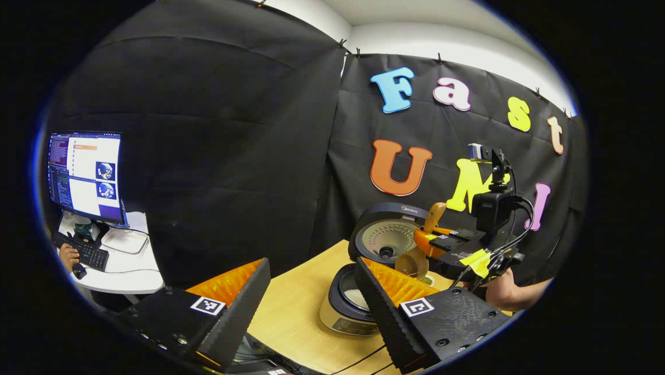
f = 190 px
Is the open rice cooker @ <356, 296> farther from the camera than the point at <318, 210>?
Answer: no
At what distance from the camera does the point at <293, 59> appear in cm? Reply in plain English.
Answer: That's 66.8 cm.
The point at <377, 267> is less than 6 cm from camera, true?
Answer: no
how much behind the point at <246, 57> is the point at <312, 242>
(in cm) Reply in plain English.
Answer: 61.1 cm more distance.
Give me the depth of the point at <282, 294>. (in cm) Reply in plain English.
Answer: Looks like 44.1 cm.
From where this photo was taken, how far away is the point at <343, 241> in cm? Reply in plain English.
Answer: It's 89.0 cm away.
